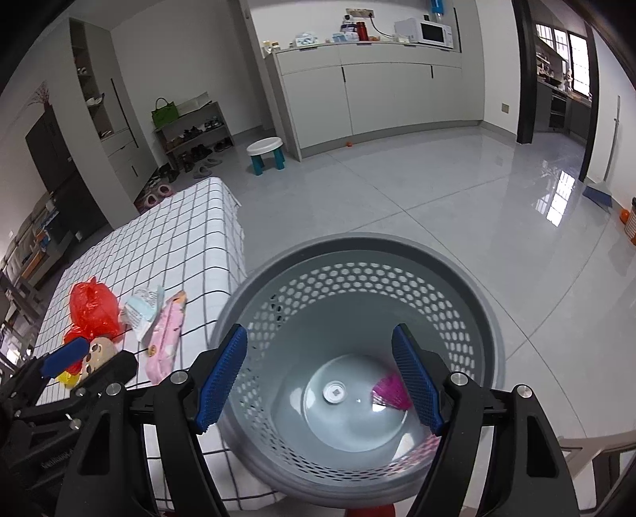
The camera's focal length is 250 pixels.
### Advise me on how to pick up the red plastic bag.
Pinch a gathered part of it gently and lift slowly so the thin plastic doesn't tear.

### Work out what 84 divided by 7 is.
84 divided by 7 is 12.

### Less than 0.4 metres from the camera: is that where the spot at pixel (x=463, y=325) is? True or false?
true

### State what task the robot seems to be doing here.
It seems to be moving small items between the checked tablecloth and the basket.

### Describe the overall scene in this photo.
Two black grippers with blue pads reach toward a table with a checked cloth and a large grey basket. Behind them is a bright room with a glossy tiled floor, white cabinets, a microwave and a shoe rack. A doorway at the right leads to another room with a window.

